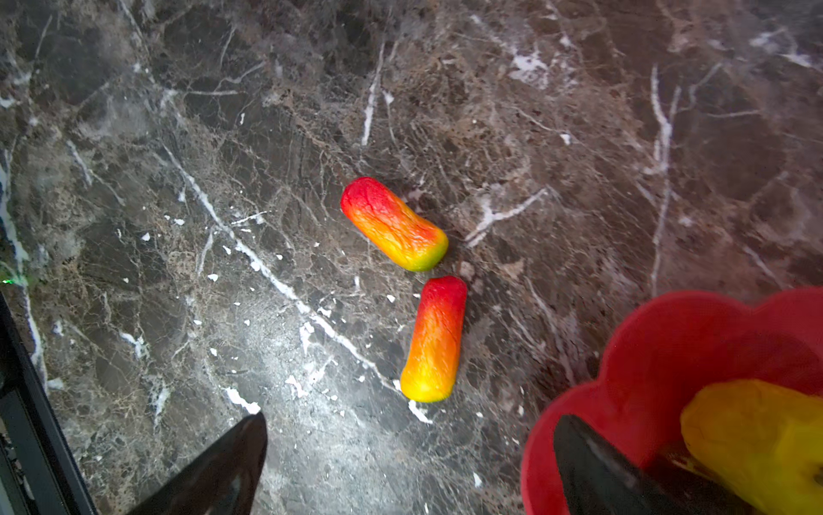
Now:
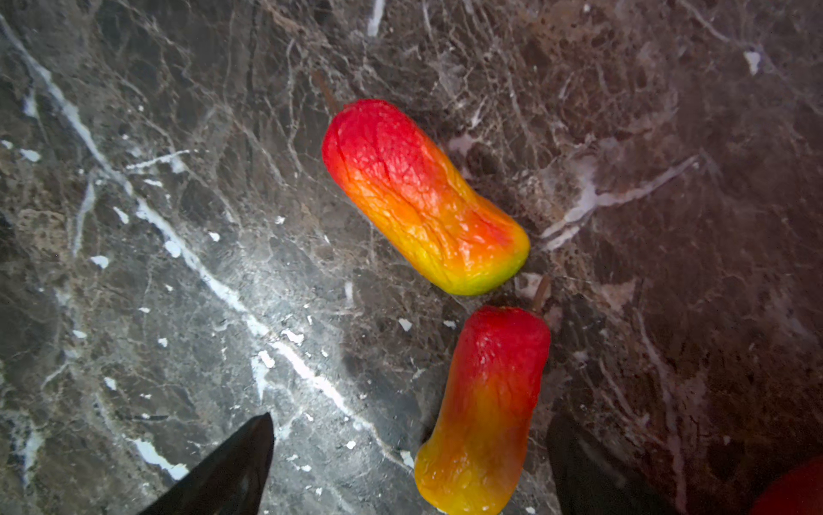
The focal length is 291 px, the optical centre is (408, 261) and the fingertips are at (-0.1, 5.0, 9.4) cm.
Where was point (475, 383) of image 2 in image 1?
[424, 313]
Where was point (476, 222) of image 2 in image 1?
[417, 229]
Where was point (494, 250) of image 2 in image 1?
[427, 242]
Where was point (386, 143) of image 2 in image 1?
[371, 196]
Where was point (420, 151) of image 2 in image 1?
[387, 198]
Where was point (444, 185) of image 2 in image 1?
[400, 212]
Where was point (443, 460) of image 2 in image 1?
[412, 361]
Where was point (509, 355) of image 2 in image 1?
[440, 295]
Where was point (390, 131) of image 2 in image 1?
[373, 190]
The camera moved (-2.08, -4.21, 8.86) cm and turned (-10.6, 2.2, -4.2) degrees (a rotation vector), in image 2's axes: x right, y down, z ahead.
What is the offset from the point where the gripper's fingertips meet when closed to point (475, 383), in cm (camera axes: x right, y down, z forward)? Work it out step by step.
In image 1: (424, 313)
Lens distortion: small
Without the rotation = (424, 313) rotated by (10.6, -2.2, 4.2) degrees = (411, 259)
Disparity in y = 259 - 383 = -124 px
Pixels from centre = 259 - 261 = -2 px
Depth = (focal length × move down - pixels from centre × move ahead) / disparity = (291 × (-4.21) - (-2) × 8.86) / (-124) = (-1225.11 - (-17.72)) / (-124) = -1207.39 / (-124) = 9.7 cm
Right of the camera ≈ 2.2 cm
Down from the camera ≈ 3.8 cm
From the fingertips = (right, down, depth) - fingertips = (2.2, 3.8, 9.7) - (-0.1, 5.0, 9.4) = (2.3, -1.2, 0.3) cm
Is that point where the fingertips would close? maybe
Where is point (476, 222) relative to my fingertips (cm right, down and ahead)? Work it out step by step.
In image 1: (417, 229)
Lens distortion: small
Without the rotation = (417, 229) rotated by (10.6, -2.2, 4.2) degrees = (410, 173)
Disparity in x = 410 - 476 = -66 px
Pixels from centre = 410 - 408 = 2 px
Depth = (focal length × move right - pixels from centre × move ahead) / disparity = (291 × (-2.08) - 2 × 8.86) / (-66) = (-605.28 - 17.72) / (-66) = -623 / (-66) = 9.4 cm
Right of the camera = (x - centre x) × depth / focal length = (476 - 408) × 9.4 / 291 = 2.2 cm
Down from the camera = (y - centre y) × depth / focal length = (222 - 261) × 9.4 / 291 = -1.3 cm
From the fingertips = (right, down, depth) - fingertips = (2.2, -1.3, 9.4) - (-0.1, 5.0, 9.4) = (2.3, -6.3, 0.0) cm
Is that point where the fingertips would close? no
